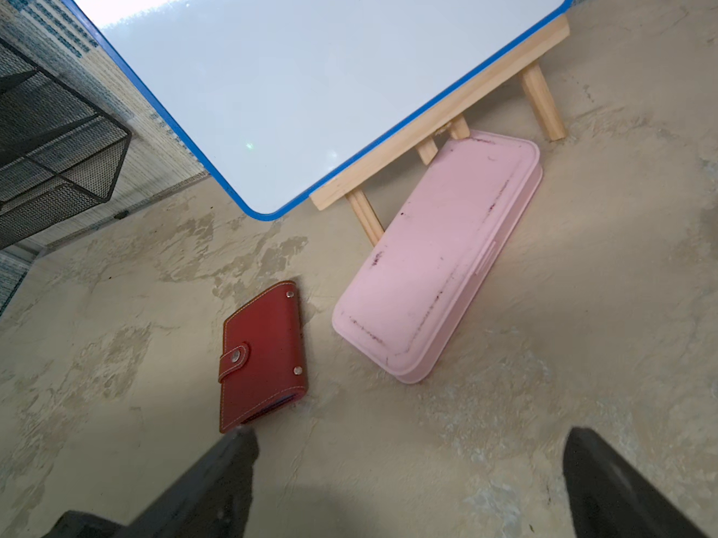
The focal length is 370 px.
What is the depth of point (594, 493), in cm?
8.2
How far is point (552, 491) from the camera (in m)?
0.20
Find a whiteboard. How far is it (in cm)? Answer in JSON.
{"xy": [300, 48], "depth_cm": 25.5}
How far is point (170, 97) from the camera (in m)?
0.25
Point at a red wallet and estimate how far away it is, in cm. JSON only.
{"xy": [263, 358], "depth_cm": 31.5}
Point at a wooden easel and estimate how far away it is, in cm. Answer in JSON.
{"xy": [537, 95], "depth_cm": 30.0}
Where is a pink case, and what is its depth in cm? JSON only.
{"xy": [436, 263], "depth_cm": 27.5}
